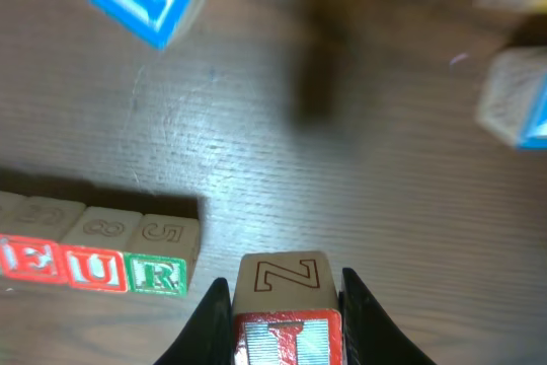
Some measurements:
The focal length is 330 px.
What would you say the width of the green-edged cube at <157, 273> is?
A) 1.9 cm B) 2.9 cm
B
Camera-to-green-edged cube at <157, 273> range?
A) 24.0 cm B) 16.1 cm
B
